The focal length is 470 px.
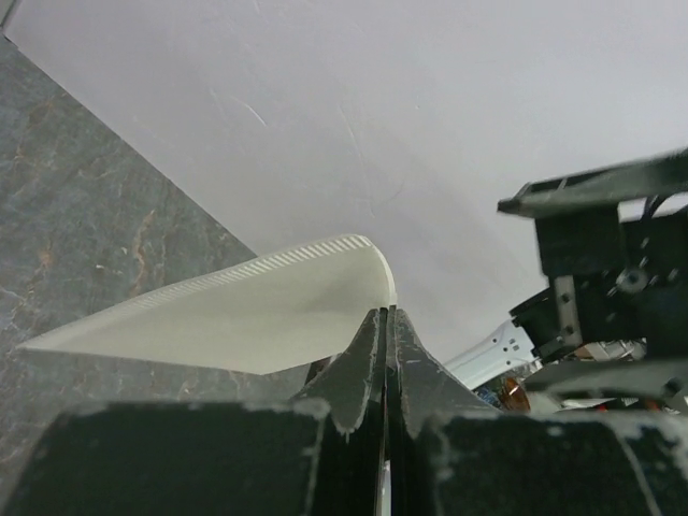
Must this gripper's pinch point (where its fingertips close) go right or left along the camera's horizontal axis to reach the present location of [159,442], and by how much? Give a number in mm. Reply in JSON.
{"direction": "left", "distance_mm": 27}

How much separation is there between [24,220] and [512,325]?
0.60 m

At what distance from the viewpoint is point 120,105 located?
801mm

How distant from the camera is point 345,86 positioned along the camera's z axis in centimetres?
72.3

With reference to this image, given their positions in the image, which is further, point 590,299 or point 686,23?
point 686,23

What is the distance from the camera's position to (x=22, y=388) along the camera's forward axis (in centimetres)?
46.5

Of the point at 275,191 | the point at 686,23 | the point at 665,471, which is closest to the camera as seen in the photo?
the point at 665,471

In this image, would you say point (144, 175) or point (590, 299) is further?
point (144, 175)

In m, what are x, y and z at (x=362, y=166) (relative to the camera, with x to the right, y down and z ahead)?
(0.033, -0.154, 0.782)

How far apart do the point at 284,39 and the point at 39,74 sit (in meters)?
0.36

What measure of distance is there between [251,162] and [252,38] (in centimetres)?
19.7

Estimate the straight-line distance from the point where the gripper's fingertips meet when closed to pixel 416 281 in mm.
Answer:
740

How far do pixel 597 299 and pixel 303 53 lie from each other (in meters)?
0.59

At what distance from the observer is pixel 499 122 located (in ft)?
2.32

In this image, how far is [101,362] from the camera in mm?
532

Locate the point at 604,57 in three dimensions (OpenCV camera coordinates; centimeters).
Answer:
(37.9, -29.3, 63.6)

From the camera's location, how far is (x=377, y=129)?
0.75m

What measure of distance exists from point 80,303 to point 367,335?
535 millimetres

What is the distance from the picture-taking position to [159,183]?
0.77 meters

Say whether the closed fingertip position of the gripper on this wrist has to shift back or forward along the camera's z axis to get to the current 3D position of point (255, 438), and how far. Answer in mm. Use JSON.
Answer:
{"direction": "back", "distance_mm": 115}

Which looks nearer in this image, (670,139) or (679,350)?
(679,350)

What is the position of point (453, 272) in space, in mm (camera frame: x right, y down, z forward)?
(205, 27, 856)

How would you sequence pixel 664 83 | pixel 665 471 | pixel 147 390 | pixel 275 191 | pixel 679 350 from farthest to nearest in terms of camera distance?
pixel 275 191, pixel 664 83, pixel 147 390, pixel 679 350, pixel 665 471

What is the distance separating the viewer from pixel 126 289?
60.9cm

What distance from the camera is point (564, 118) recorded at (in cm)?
68.7

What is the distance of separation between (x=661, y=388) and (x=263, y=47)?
68.8 cm

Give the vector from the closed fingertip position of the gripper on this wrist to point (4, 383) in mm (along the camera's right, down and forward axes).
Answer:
(-324, 97, 310)
